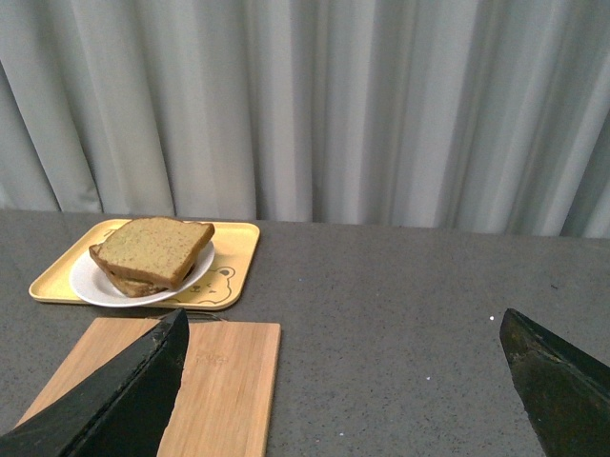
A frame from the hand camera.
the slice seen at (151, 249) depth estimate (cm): 51.6
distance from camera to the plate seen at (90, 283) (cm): 52.0
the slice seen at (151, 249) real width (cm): 13.5
